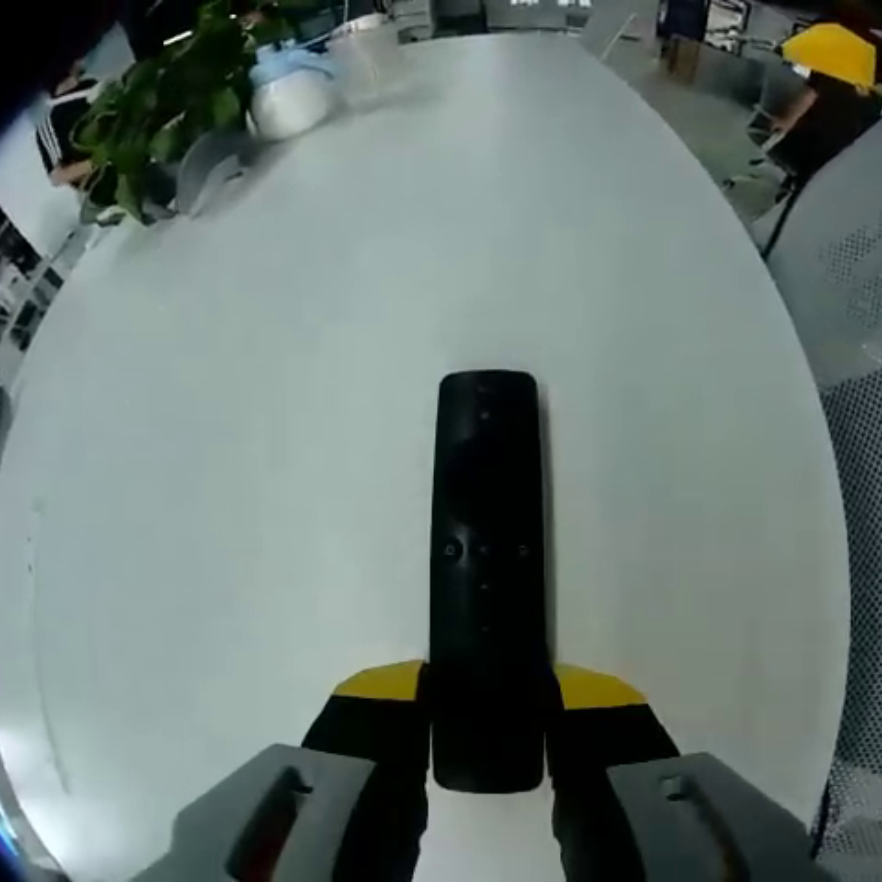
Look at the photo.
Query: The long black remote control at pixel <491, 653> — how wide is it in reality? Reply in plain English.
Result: The width across the long black remote control at pixel <491, 653> works out to 36 mm.
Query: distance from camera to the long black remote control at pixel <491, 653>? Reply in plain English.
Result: The camera sees the long black remote control at pixel <491, 653> at a depth of 107 mm.
